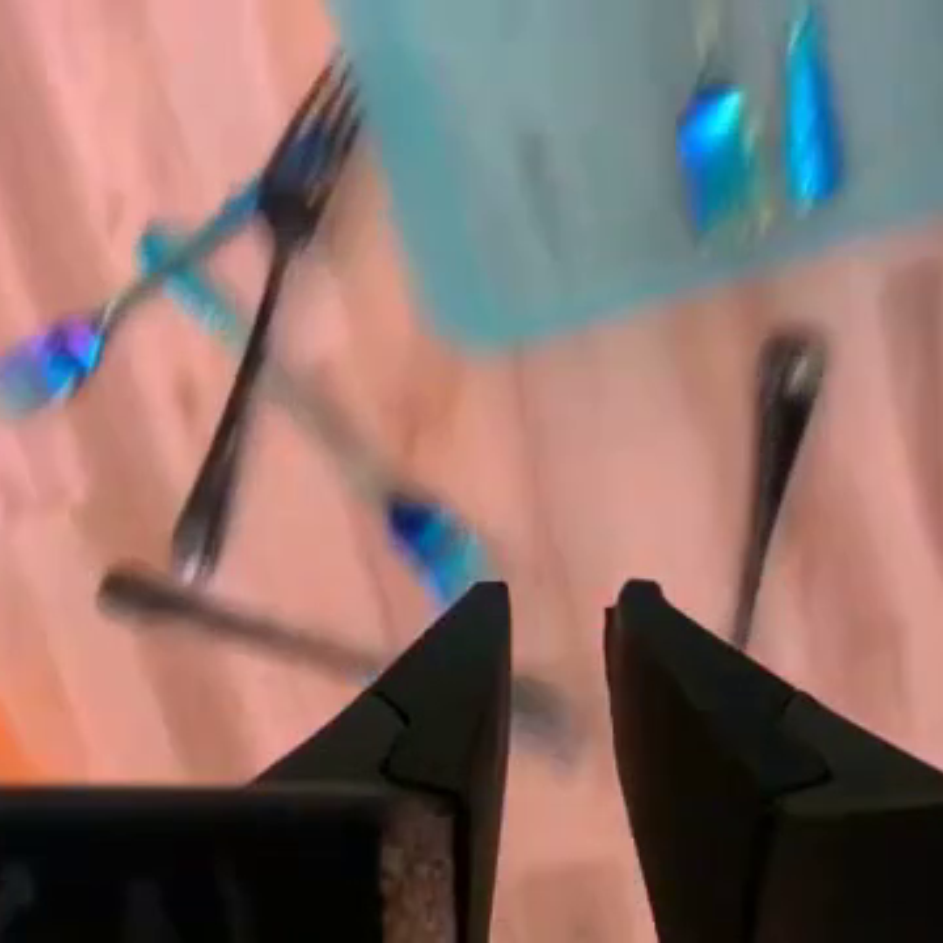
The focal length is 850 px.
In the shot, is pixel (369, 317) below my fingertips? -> nope
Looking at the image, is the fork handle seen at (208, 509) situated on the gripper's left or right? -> left
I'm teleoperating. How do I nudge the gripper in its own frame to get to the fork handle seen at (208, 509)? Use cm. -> left: 11.7 cm, down: 7.5 cm and forward: 21.4 cm
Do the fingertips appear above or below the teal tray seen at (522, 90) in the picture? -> below
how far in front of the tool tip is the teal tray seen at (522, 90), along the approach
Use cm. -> 21.1 cm
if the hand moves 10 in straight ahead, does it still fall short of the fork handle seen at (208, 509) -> nope
